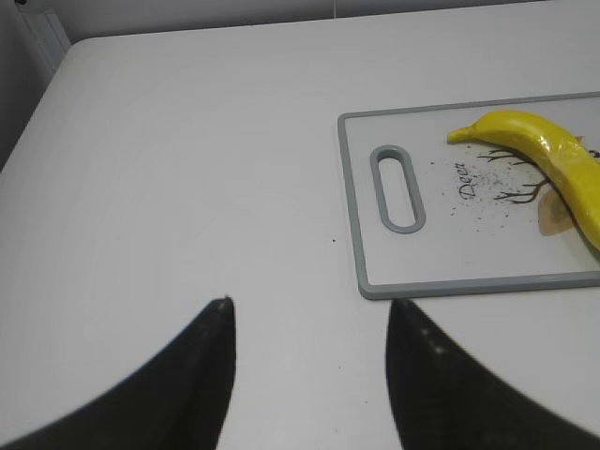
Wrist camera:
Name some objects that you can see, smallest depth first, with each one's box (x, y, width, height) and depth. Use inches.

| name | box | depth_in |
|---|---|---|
| white cutting board | [339, 94, 261, 205] | 15.7 |
| yellow banana | [447, 110, 153, 140] | 16.3 |

